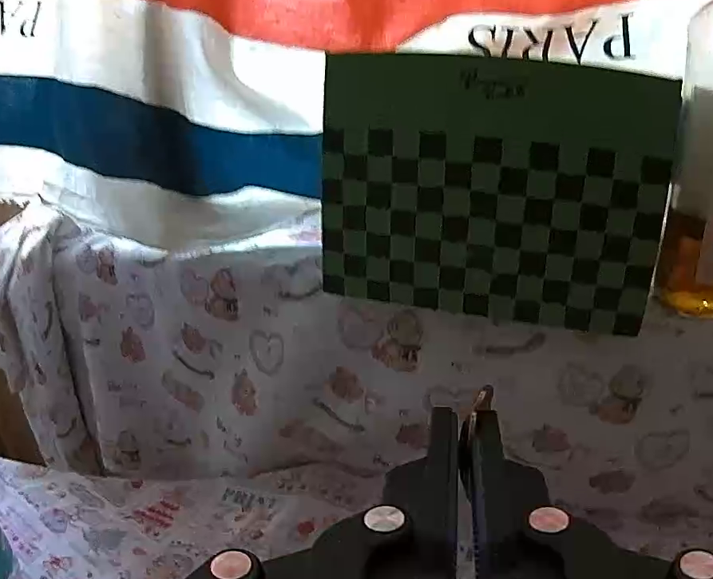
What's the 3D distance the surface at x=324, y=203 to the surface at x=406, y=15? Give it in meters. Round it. 0.15
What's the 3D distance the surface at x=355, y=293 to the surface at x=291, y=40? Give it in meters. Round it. 0.18
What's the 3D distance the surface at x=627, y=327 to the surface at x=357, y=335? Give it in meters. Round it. 0.15
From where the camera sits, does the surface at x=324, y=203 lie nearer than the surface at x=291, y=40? Yes.
